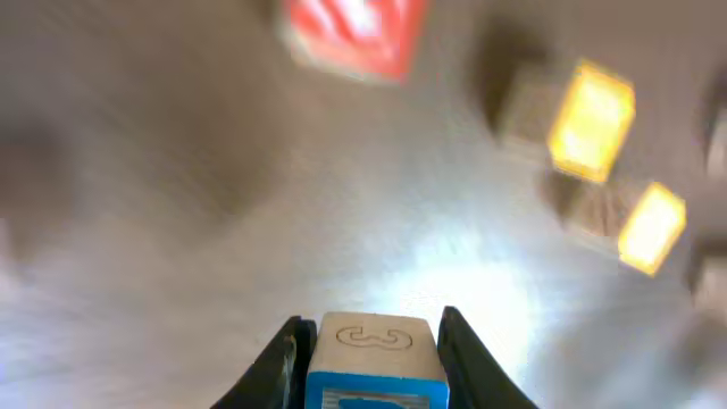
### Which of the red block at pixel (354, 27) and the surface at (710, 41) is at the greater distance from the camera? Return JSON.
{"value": "surface at (710, 41)"}

